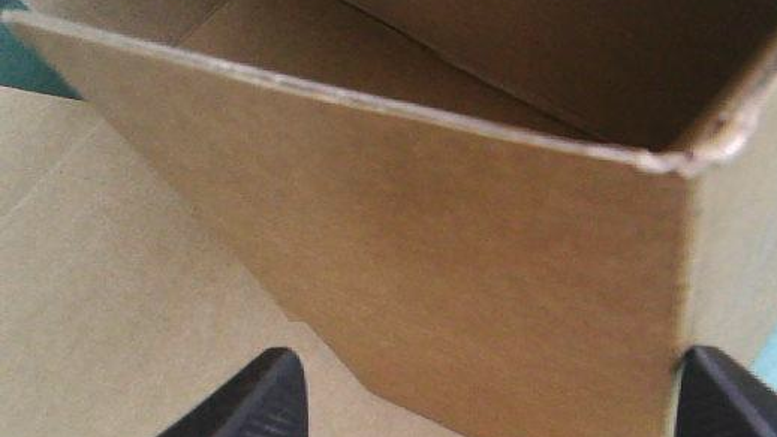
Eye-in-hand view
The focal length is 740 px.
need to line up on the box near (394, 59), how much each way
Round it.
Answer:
Left: 4 centimeters and up: 2 centimeters.
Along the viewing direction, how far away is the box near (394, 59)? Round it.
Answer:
About 31 centimeters.
